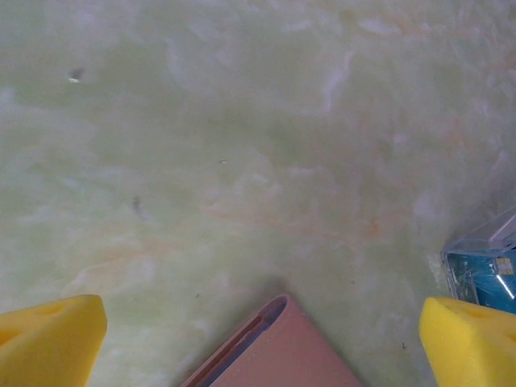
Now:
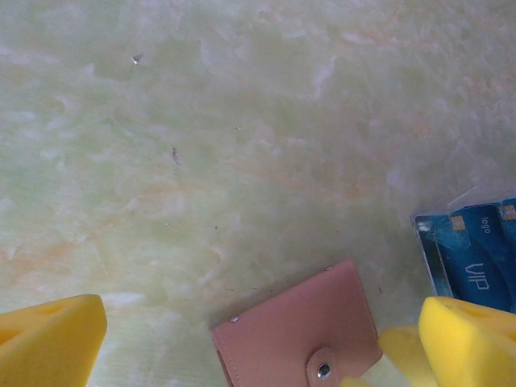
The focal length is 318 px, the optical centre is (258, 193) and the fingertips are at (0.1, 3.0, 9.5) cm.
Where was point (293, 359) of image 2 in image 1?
out of view
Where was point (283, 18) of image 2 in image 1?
[280, 3]
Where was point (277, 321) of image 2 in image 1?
out of view
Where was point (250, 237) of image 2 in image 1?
[242, 303]
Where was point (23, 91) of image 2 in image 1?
out of view
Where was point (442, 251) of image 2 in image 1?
[480, 297]
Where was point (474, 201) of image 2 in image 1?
out of view
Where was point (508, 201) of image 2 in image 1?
out of view
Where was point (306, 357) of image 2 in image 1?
out of view
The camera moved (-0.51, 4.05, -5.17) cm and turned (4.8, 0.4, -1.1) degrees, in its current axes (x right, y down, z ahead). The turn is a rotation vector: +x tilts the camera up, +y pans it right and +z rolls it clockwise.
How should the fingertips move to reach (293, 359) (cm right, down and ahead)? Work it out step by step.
In image 1: out of view, so can't triangulate
Depth by eye ≈ 19.5 cm
Right of the camera = (x − centre x) × depth ÷ focal length = (293 − 258) × 19.5 ÷ 318 = 2.1 cm
Down from the camera = (y − centre y) × depth ÷ focal length = (359 − 193) × 19.5 ÷ 318 = 10.2 cm
Offset = (right, down, depth) − fingertips = (2.1, 10.2, 19.5) − (0.1, 3.0, 9.5) = (2.0, 7.2, 10.0) cm
Between the fingers? no
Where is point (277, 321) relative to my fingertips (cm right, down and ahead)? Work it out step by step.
In image 1: out of view, so can't triangulate
Depth by eye ≈ 19.6 cm
Right of the camera = (x − centre x) × depth ÷ focal length = (277 − 258) × 19.6 ÷ 318 = 1.2 cm
Down from the camera = (y − centre y) × depth ÷ focal length = (321 − 193) × 19.6 ÷ 318 = 7.9 cm
Offset = (right, down, depth) − fingertips = (1.2, 7.9, 19.6) − (0.1, 3.0, 9.5) = (1.1, 4.9, 10.1) cm
Between the fingers? no
